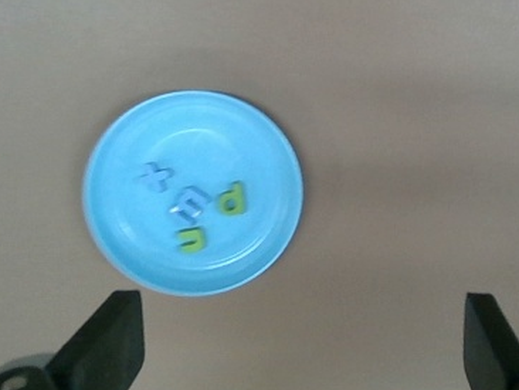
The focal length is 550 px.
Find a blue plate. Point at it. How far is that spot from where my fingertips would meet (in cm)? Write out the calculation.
Where the fingertips would meet: at (303, 324), depth ≈ 16.4 cm
Blue plate: at (193, 177), depth ≈ 53.6 cm
Forward = object depth − fingertip depth = 53.6 − 16.4 = 37.2 cm
Right of the fingertips ≈ -13.0 cm
Down from the fingertips ≈ -0.3 cm
Straight-line distance = √(forward² + right² + down²) = √(37.2² + (-13.0)² + (-0.3)²) = 39.4 cm
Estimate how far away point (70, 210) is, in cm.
52.7
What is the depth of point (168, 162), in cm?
53.0
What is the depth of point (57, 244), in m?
0.530
